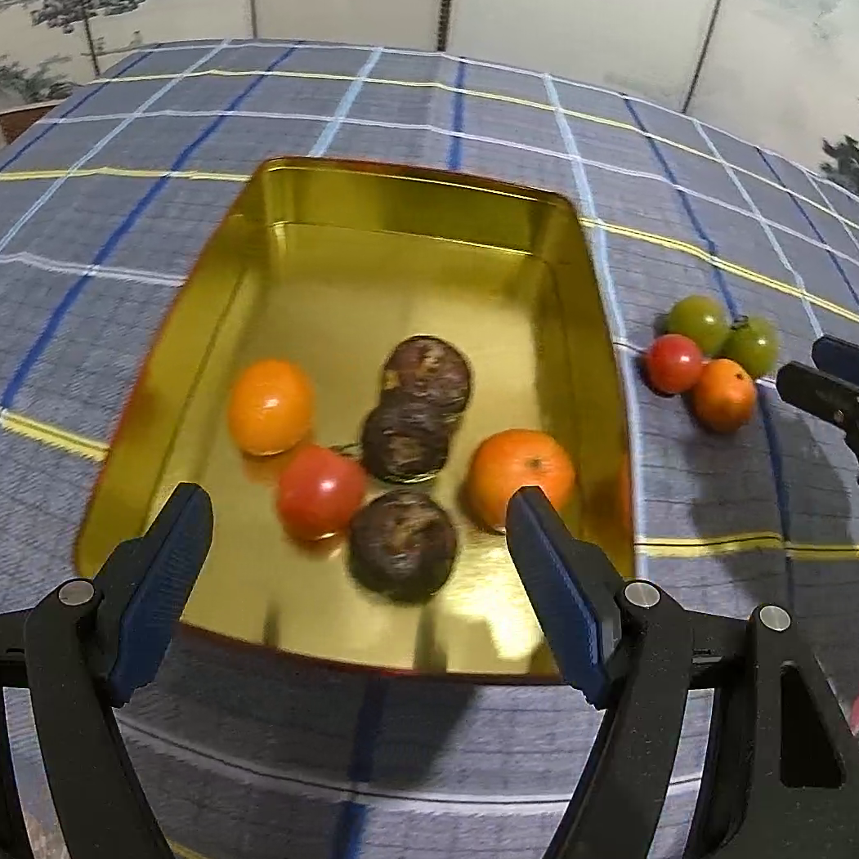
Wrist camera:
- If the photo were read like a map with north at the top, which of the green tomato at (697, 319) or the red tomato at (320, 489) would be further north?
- the green tomato
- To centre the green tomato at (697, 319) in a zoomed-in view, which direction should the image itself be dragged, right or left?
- left
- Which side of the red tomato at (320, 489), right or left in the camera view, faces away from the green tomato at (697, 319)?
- left
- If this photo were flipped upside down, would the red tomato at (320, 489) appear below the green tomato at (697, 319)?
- no
